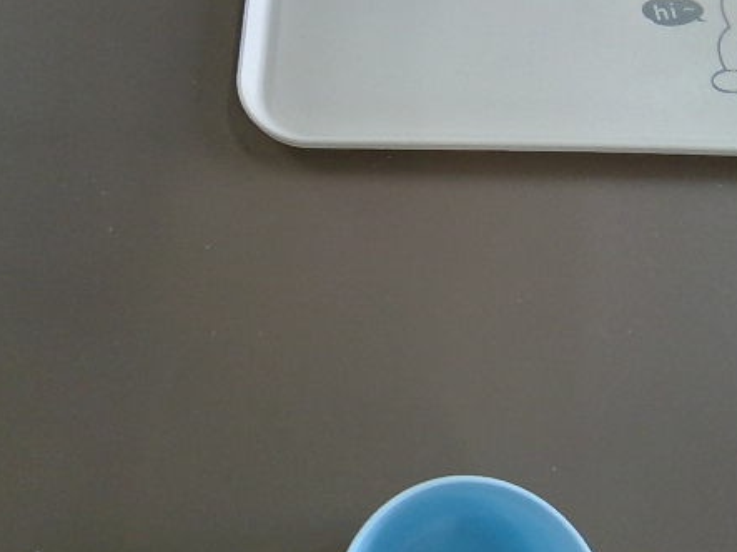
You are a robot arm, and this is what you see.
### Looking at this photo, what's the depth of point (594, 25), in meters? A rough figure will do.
~0.36 m

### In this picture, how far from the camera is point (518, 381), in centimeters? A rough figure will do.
~32 cm

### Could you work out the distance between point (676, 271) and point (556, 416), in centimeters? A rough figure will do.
~8 cm

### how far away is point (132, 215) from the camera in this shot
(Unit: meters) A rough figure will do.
~0.34 m

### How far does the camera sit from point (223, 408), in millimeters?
~317 mm

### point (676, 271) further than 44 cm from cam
Nope

